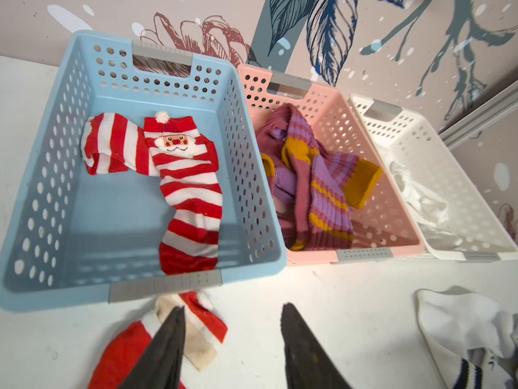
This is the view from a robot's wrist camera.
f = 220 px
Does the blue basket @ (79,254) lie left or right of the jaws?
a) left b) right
a
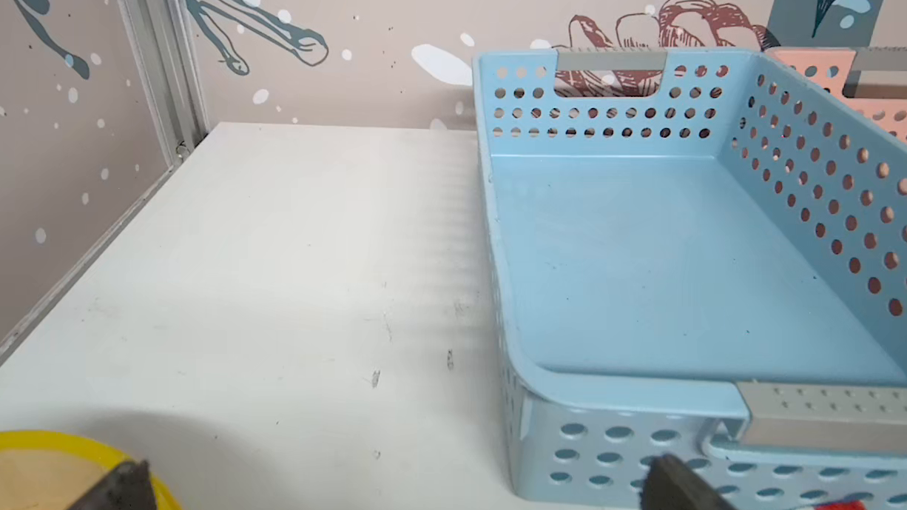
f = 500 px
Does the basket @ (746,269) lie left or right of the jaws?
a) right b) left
a
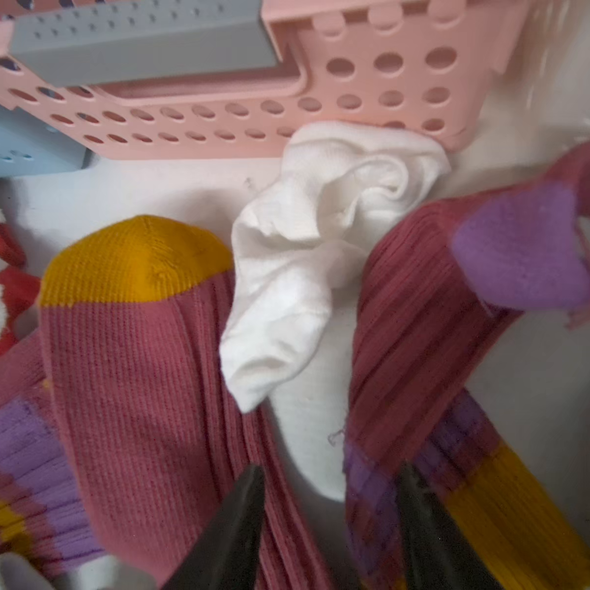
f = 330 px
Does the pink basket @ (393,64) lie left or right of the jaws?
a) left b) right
b
